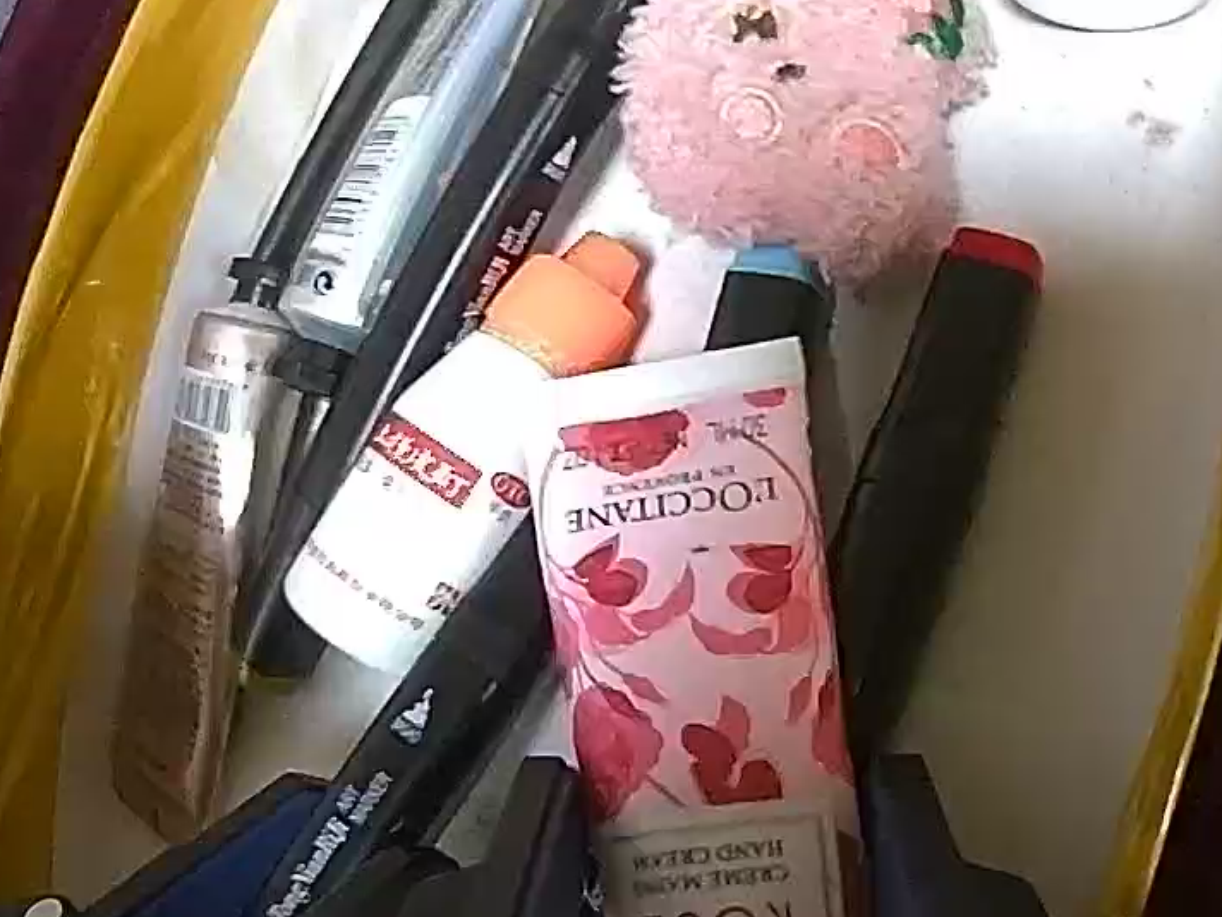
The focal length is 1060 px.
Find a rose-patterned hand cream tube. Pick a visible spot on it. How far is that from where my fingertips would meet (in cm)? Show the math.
Where the fingertips would meet: at (725, 804), depth: about 12.9 cm
Rose-patterned hand cream tube: at (701, 691), depth: about 11.8 cm
Forward = object depth - fingertip depth = 11.8 - 12.9 = -1.1 cm
Right of the fingertips: about -0.3 cm
Down from the fingertips: about -1.7 cm
Total distance = sqrt(forward^2 + right^2 + down^2) = sqrt((-1.1)^2 + (-0.3)^2 + (-1.7)^2) = 2.0 cm
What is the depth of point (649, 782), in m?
0.116
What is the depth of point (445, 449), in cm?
14.0
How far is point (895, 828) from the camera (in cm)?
10.6
